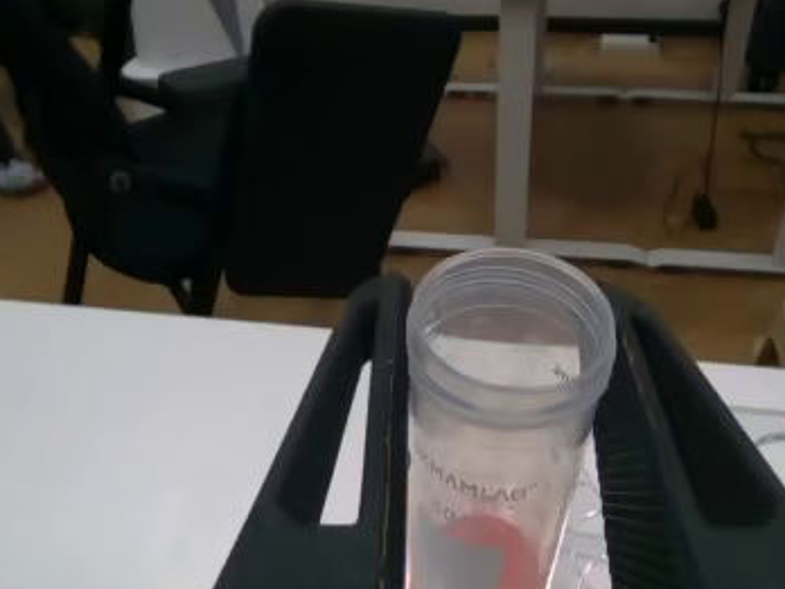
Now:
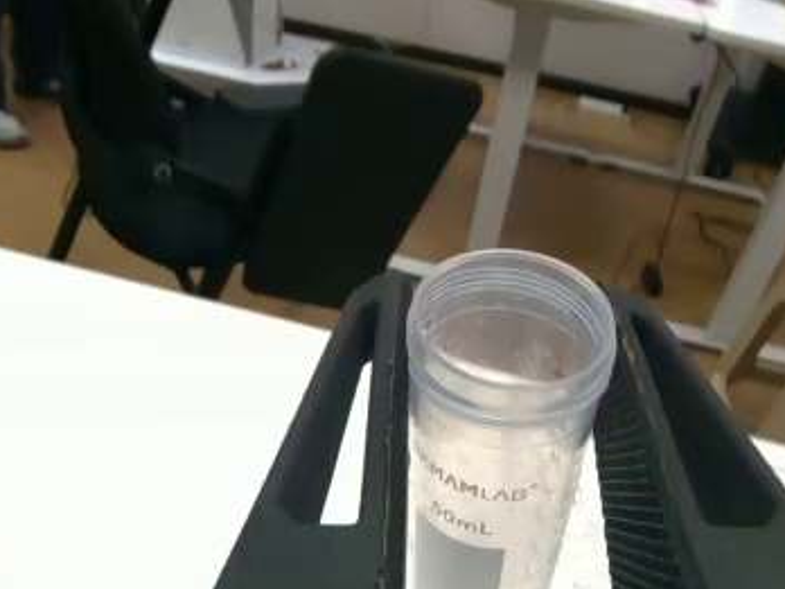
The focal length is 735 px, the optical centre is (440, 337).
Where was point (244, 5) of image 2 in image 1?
[225, 0]
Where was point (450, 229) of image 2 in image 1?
[472, 192]
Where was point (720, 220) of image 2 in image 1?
[772, 135]
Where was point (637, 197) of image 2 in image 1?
[676, 127]
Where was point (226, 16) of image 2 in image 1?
[209, 14]
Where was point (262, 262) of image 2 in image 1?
[243, 263]
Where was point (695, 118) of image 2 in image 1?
[729, 31]
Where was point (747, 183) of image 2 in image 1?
out of view
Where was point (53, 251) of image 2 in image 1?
[65, 289]
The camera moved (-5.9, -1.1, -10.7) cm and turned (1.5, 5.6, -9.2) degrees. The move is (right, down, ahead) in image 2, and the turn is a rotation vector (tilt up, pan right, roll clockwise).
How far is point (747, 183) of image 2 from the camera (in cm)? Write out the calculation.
Match in image 1: out of view, so can't triangulate
Depth by eye ~ 253.3 cm
